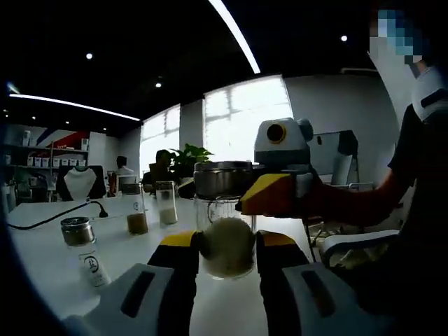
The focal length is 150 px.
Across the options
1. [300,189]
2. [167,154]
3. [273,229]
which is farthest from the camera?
[167,154]

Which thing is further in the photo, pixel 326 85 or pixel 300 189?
pixel 326 85

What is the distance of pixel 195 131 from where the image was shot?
2941 millimetres

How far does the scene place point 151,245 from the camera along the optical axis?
0.228 m

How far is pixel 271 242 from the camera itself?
84mm

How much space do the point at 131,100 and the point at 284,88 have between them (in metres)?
3.713

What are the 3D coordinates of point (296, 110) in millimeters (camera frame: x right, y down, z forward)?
(1138, -945, 2141)

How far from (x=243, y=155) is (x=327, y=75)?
226.9 centimetres

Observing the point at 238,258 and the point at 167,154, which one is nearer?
the point at 238,258

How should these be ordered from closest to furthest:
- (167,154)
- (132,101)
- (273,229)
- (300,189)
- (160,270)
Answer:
(160,270), (300,189), (273,229), (167,154), (132,101)

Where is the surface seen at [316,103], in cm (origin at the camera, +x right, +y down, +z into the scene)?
(146.2, -106.9, 199.0)

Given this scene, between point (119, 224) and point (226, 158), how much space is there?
7.908 ft

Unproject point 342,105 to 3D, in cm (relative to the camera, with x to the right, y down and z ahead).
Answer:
(192.0, -105.1, 176.5)

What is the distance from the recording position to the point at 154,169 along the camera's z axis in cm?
102.2

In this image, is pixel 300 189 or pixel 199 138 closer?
pixel 300 189

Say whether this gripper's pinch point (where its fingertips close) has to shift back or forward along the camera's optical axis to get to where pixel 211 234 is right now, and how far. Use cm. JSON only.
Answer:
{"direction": "back", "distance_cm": 3.3}

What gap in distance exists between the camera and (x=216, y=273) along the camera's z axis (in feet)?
0.292

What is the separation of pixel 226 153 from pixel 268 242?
8.634 ft

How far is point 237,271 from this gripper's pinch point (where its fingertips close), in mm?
45

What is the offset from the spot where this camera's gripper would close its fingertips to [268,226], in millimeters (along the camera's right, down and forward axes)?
(100, 92, 209)

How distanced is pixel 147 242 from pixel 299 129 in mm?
337

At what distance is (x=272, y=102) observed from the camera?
2.382 meters

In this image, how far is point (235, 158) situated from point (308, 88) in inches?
74.23

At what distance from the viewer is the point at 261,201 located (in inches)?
3.11

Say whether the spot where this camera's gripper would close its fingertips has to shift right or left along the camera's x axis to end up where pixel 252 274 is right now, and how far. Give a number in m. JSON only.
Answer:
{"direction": "right", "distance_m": 0.033}

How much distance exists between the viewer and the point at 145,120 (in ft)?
12.440

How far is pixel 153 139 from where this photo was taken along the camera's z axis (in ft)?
11.777
